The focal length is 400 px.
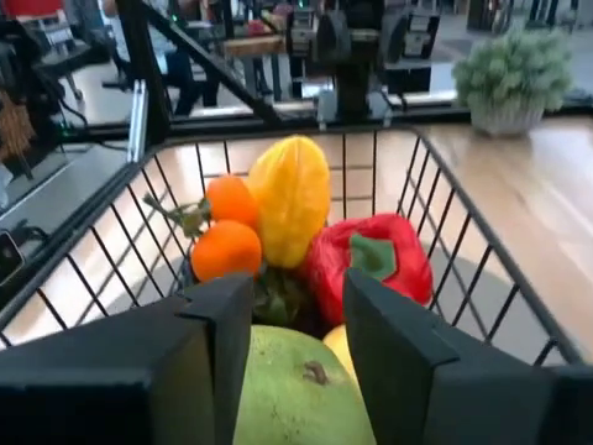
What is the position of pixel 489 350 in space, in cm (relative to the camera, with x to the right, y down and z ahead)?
(3.0, 2.0, 6.4)

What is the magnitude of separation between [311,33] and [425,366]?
0.64 metres

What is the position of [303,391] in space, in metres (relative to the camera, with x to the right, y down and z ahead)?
(0.002, 0.067, 0.158)

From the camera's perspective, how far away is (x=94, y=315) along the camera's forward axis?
33.2 centimetres

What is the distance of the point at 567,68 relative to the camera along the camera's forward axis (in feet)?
1.87

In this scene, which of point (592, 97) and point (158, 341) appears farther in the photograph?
point (592, 97)

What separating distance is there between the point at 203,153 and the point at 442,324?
630 mm

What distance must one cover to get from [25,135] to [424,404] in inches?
36.43

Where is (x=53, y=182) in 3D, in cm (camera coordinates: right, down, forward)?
(-187.8, -31.1, 286.6)

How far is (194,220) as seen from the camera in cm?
27.8

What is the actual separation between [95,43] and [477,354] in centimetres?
115.6

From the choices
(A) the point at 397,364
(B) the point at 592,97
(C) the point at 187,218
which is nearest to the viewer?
(A) the point at 397,364

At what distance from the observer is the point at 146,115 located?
0.73 m

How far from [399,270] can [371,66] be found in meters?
0.53

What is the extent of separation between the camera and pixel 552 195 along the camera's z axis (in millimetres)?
464

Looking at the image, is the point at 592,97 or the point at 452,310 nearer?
the point at 452,310

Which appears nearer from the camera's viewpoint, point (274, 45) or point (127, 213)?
point (127, 213)

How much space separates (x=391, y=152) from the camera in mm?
607

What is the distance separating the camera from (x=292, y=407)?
0.15 metres

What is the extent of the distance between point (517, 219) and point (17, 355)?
464 millimetres

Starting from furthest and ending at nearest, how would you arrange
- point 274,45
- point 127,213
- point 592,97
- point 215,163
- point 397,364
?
point 274,45 > point 592,97 > point 215,163 > point 127,213 > point 397,364

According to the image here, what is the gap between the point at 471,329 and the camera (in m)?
0.29

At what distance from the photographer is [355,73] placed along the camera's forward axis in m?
0.70
